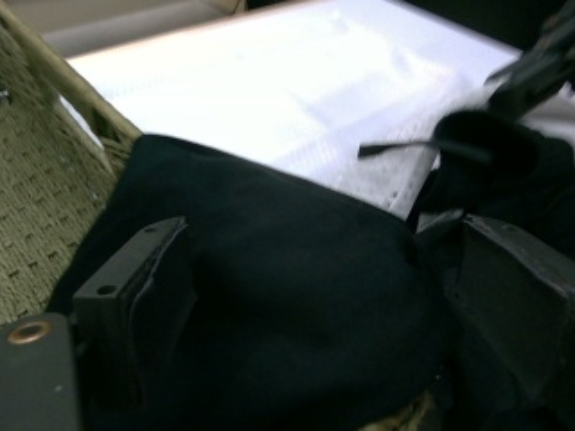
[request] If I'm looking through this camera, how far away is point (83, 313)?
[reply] Its depth is about 66 millimetres.
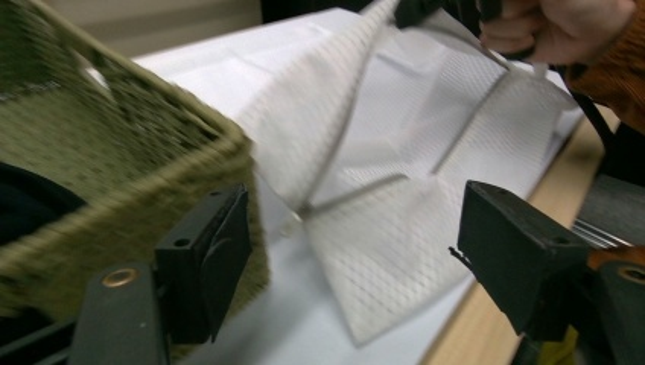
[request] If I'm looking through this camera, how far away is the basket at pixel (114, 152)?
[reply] Its depth is about 302 millimetres.
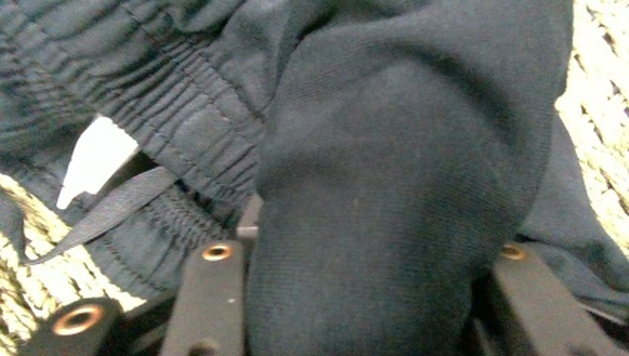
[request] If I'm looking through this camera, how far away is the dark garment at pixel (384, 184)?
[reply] Its depth is about 59 millimetres.
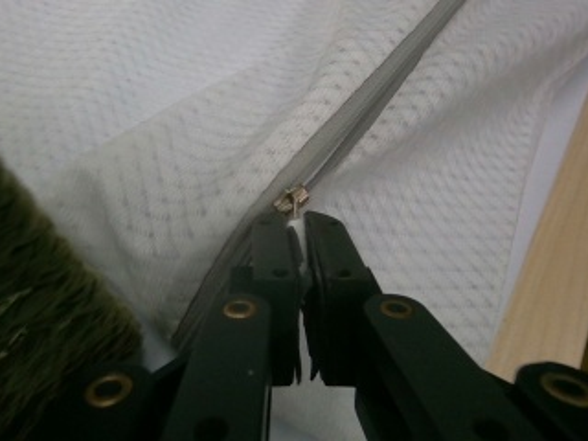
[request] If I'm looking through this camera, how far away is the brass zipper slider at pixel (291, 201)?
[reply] Its depth is about 123 millimetres.
